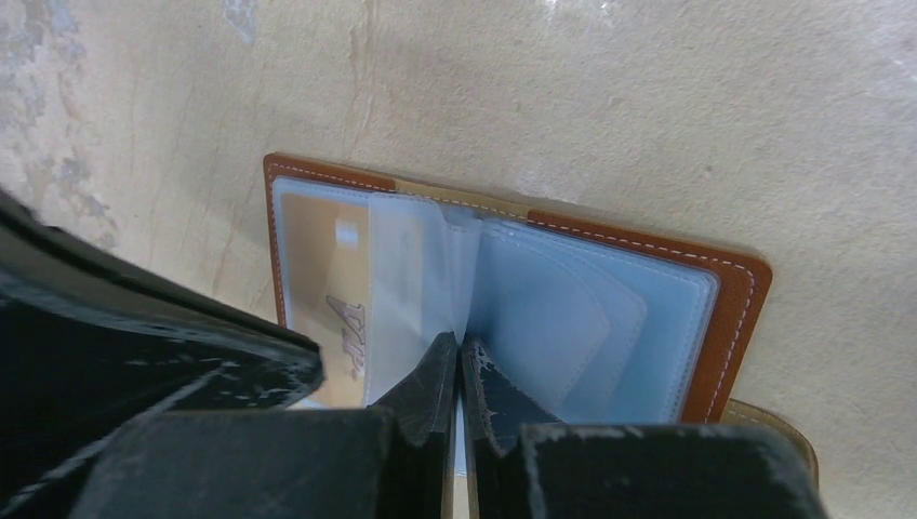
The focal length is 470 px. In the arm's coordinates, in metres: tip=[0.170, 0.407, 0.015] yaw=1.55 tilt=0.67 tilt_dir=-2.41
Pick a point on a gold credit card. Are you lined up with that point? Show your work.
Gold credit card: pixel (326, 224)
Spot straight below the gripper: (472, 338)
Offset right in the image ≈ -0.053 m
Offset up in the image ≈ 0.034 m
Image right, in the arm's axes = (cos(yaw), sin(yaw)) = (cos(1.55), sin(1.55)) = (0.021, 1.000)
Image up, in the arm's axes = (-sin(yaw), cos(yaw)) = (-1.000, 0.021)
Move = offset right × image right + offset up × image up = -0.053 × (0.021, 1.000) + 0.034 × (-1.000, 0.021) = (-0.035, -0.052) m
New position = tip + move = (0.170, 0.407) + (-0.035, -0.052) = (0.135, 0.355) m
Length of the move = √((-0.035)² + (-0.052)²) = 0.063 m
Lined up (within 0.02 m)? 0.063 ≥ 0.02, so no
